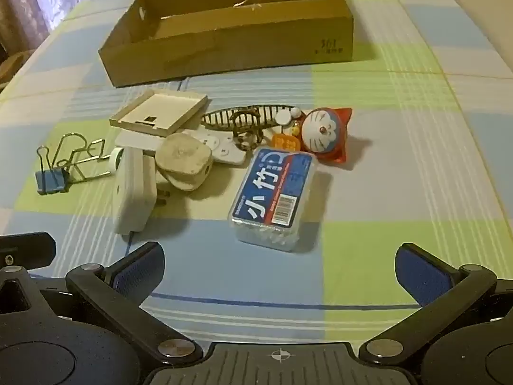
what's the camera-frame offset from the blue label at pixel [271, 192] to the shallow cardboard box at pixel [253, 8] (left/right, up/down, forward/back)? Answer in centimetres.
left by 4.0 / up by 28.8 / forward by 29.4
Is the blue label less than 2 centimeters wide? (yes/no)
no
